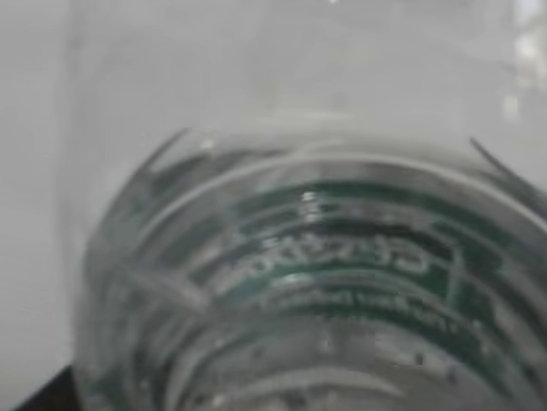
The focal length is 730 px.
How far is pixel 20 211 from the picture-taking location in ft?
0.808

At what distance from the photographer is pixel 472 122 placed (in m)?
0.324

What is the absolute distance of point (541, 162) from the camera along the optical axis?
11.85 inches

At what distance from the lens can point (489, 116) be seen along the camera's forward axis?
13.00 inches

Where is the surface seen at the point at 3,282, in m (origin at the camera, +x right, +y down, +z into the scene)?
(-0.076, 0.021, 0.217)

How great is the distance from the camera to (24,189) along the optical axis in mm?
257

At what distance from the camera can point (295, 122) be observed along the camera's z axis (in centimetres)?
31.0

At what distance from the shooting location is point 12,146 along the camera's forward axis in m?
0.280

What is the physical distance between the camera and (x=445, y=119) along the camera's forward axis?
1.062ft

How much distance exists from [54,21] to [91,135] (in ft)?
0.406

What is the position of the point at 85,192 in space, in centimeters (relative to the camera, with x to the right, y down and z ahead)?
(-6.6, -0.5, 26.3)

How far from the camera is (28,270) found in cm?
22.2

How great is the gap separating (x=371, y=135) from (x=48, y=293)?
0.148 m

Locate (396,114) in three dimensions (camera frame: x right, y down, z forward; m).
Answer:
(0.055, -0.040, 0.323)
